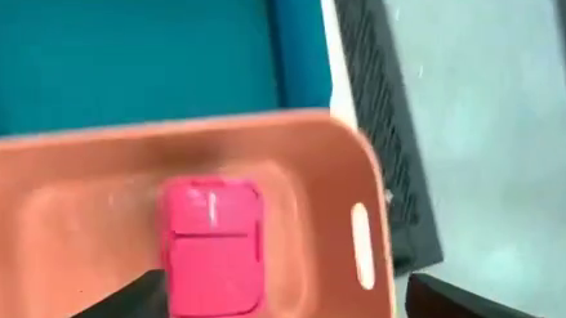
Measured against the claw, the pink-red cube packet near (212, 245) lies left.
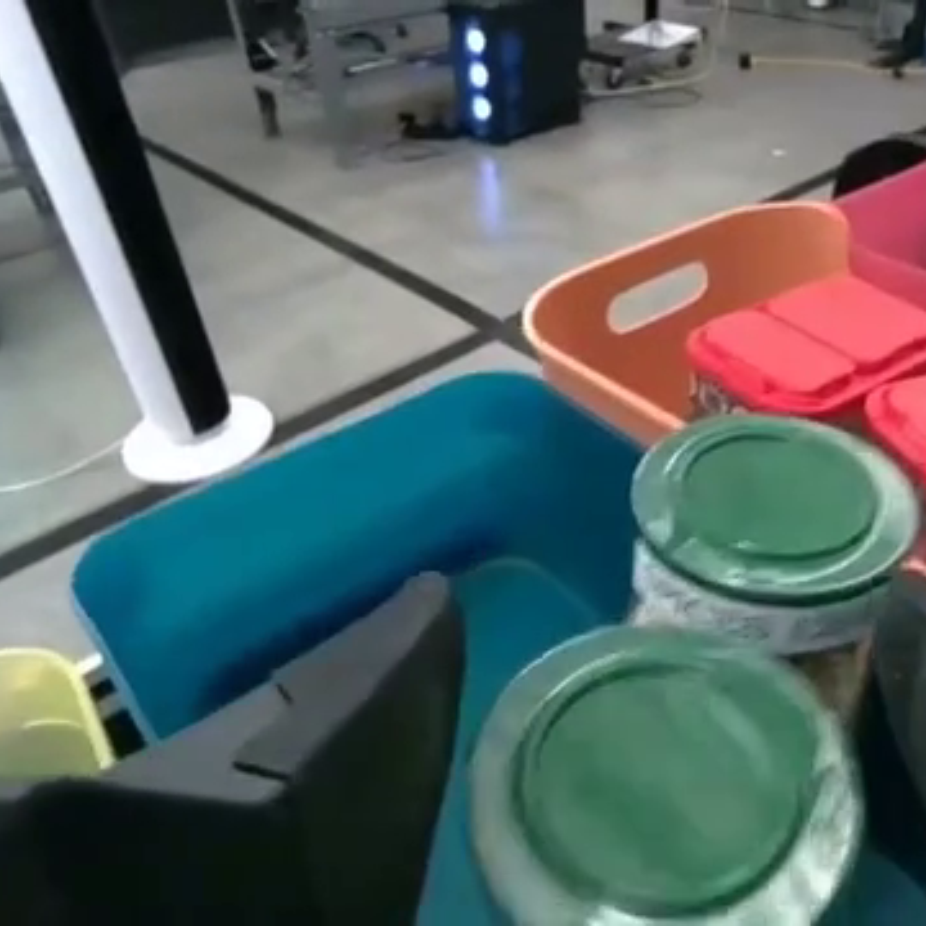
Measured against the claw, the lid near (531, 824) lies left.
